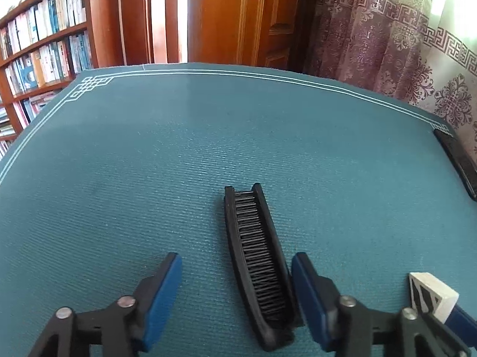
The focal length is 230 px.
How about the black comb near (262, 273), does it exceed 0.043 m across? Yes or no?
No
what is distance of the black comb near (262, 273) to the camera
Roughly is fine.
Roughly 12 cm
